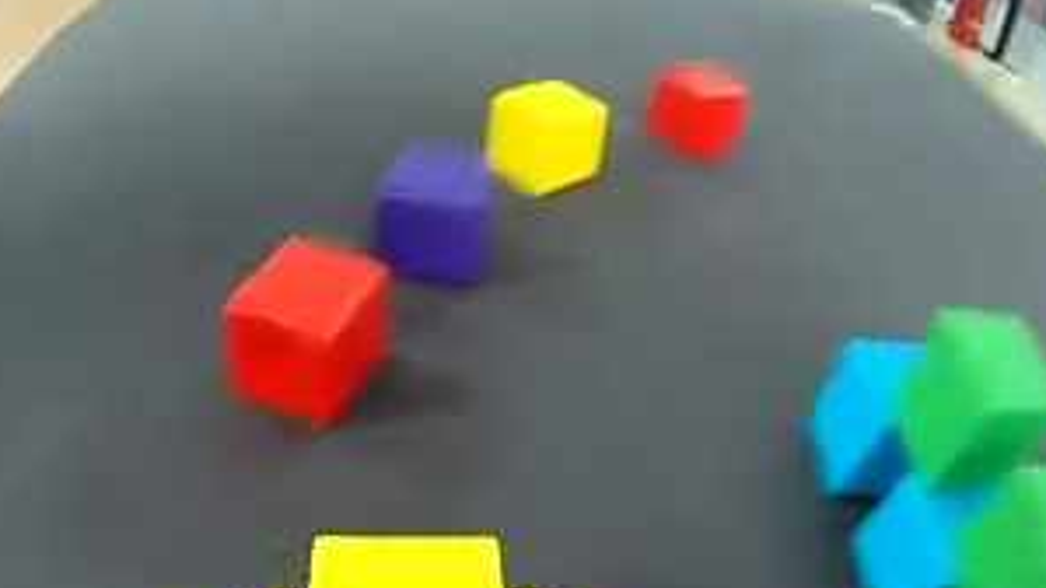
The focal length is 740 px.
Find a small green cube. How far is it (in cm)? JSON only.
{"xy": [988, 397], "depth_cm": 12.1}
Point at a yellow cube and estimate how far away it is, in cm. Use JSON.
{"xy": [543, 124], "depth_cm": 25.1}
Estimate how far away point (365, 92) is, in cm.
32.4
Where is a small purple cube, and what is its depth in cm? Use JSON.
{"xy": [435, 204], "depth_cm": 21.1}
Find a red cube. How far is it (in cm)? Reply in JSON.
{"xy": [306, 323], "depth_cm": 16.9}
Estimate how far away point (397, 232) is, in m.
0.220
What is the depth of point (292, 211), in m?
0.253
